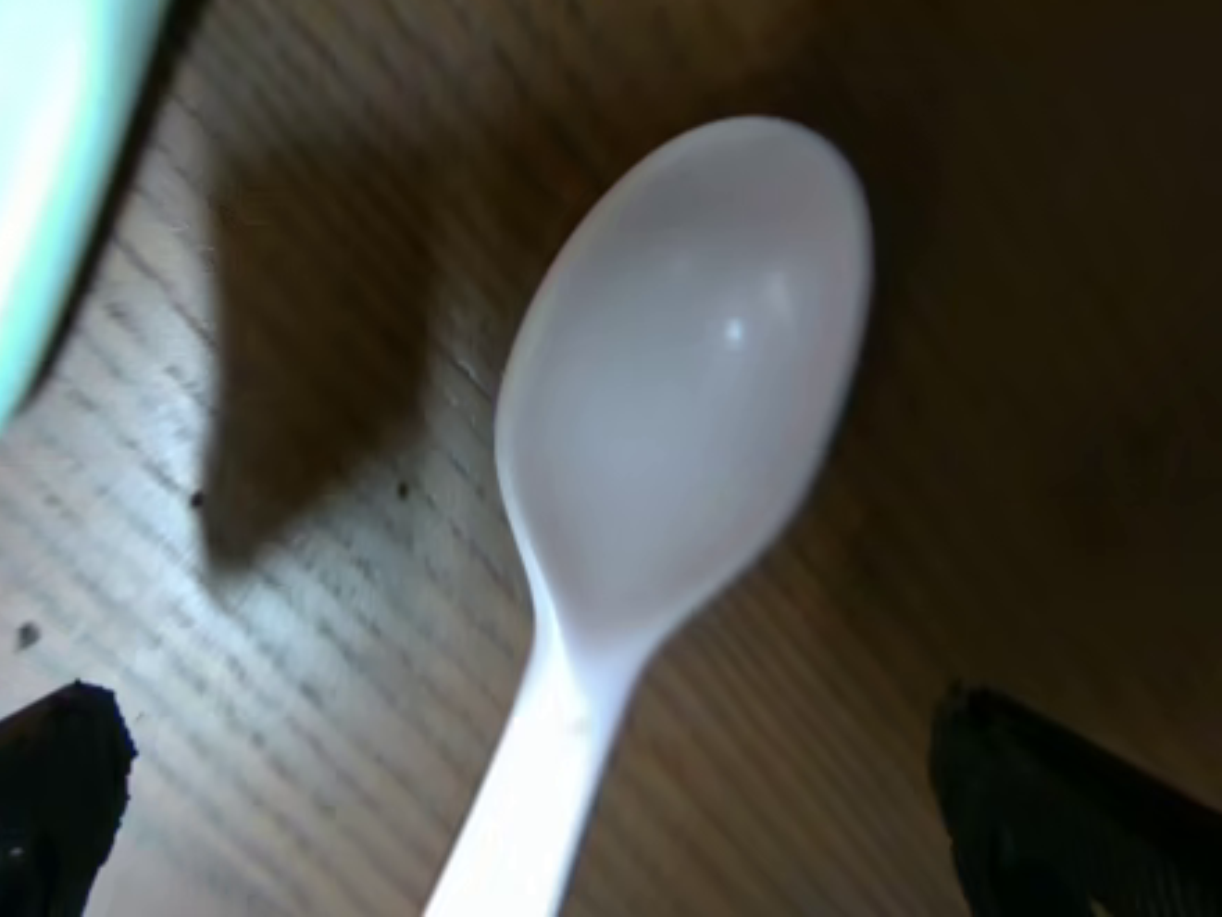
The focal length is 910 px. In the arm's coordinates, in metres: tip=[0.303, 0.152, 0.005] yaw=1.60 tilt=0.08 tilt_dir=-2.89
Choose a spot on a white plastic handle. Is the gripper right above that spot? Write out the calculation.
White plastic handle: pixel (509, 862)
Where the gripper would land: (516, 640)
Offset right in the image: about 0.000 m
Offset up in the image: about -0.037 m
Image right, in the arm's axes = (cos(yaw), sin(yaw)) = (cos(1.60), sin(1.60)) = (-0.029, 1.000)
Image up, in the arm's axes = (-sin(yaw), cos(yaw)) = (-1.000, -0.029)
Move = offset right * image right + offset up * image up = 0.000 * (-0.029, 1.000) + (-0.037) * (-1.000, -0.029) = (0.037, 0.001) m
Target = tip + move = (0.303, 0.152) + (0.037, 0.001) = (0.340, 0.153) m
Distance to move = sqrt(0.037^2 + 0.001^2) = 0.037 m
Lined up (within 0.02 m)? 0.037 >= 0.02, so no
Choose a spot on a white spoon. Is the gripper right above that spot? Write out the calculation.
White spoon: pixel (684, 359)
Where the gripper would land: (516, 640)
Offset right in the image: about 0.017 m
Offset up in the image: about 0.039 m
Image right, in the arm's axes = (cos(yaw), sin(yaw)) = (cos(1.60), sin(1.60)) = (-0.029, 1.000)
Image up, in the arm's axes = (-sin(yaw), cos(yaw)) = (-1.000, -0.029)
Move = offset right * image right + offset up * image up = 0.017 * (-0.029, 1.000) + 0.039 * (-1.000, -0.029) = (-0.039, 0.016) m
Target = tip + move = (0.303, 0.152) + (-0.039, 0.016) = (0.264, 0.168) m
Distance to move = sqrt((-0.039)^2 + 0.016^2) = 0.042 m
Lined up (within 0.02 m)? 0.042 >= 0.02, so no
